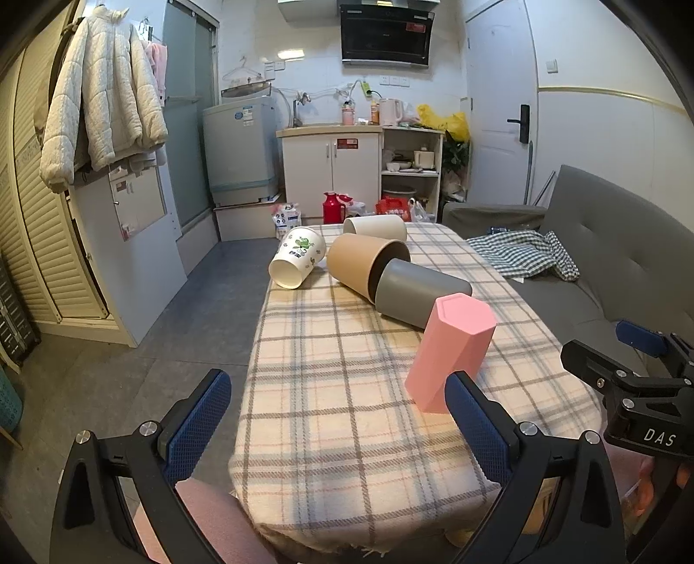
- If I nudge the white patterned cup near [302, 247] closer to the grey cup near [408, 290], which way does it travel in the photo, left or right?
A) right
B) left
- A) right
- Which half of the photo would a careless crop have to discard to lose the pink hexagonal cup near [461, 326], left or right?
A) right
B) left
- A) right
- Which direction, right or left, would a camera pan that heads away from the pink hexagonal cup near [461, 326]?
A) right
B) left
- B) left
